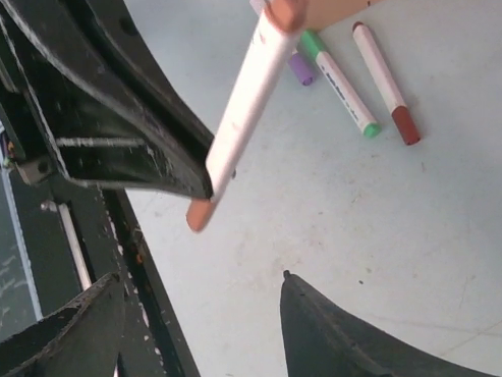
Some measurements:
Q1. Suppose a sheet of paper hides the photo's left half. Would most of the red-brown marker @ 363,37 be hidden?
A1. no

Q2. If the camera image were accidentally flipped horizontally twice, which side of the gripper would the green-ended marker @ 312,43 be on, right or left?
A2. right

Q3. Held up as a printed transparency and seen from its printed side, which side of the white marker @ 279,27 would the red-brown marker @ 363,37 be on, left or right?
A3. right

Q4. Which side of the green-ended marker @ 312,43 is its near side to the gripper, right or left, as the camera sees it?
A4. left

